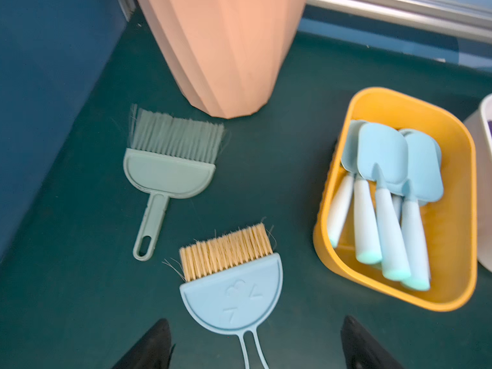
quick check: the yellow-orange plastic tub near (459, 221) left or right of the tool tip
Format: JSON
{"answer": "right"}
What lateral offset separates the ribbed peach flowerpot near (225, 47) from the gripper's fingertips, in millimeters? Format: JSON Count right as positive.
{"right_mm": -31}
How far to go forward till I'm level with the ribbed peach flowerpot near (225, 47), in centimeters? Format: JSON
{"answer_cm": 19.1}
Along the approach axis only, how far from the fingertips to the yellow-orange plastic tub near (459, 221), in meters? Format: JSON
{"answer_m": 0.142}
